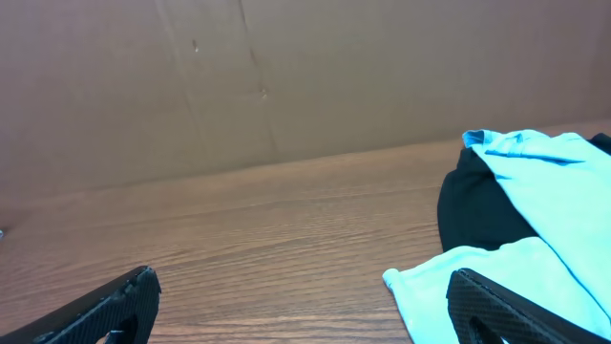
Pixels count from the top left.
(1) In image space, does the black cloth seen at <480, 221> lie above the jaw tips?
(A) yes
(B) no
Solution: (A) yes
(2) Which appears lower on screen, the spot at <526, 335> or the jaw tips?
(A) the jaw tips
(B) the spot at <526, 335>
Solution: (B) the spot at <526, 335>
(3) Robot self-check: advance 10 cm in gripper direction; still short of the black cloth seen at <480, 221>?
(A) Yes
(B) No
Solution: (A) Yes
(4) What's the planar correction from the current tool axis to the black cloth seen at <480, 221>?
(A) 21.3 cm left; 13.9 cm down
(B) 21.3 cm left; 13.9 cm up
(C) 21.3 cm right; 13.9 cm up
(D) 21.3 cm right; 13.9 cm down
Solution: (D) 21.3 cm right; 13.9 cm down
